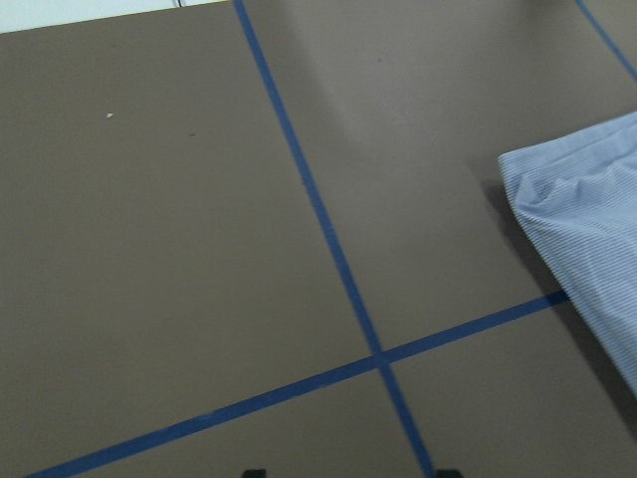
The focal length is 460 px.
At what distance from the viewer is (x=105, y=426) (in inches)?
12.49

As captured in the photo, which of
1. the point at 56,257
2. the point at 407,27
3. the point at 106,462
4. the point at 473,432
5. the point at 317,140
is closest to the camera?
the point at 106,462

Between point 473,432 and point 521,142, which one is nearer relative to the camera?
point 473,432

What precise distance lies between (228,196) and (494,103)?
0.286m

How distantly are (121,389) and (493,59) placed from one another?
0.476m

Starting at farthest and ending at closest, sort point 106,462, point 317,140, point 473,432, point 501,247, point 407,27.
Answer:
point 407,27, point 317,140, point 501,247, point 473,432, point 106,462

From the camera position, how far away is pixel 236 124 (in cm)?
43.0

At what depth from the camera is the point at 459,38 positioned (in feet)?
1.659

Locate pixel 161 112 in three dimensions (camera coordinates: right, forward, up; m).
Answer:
(-0.145, 0.428, 0.120)

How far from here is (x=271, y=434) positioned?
32.6 cm

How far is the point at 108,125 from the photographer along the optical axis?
0.416 meters

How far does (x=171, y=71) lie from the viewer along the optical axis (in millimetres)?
448

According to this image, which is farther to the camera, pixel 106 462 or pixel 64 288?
pixel 64 288

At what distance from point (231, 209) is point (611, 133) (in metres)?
0.386

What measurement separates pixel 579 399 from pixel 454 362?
0.101 meters

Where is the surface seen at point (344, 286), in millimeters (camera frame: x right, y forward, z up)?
(21, 376, -36)

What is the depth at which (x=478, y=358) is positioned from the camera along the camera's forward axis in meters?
0.362

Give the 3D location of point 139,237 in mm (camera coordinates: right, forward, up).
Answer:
(-146, 376, 3)

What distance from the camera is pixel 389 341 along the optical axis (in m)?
0.361

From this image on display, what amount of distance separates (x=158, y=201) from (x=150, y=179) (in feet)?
0.075

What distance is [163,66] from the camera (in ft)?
1.473

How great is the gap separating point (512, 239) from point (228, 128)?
274 millimetres
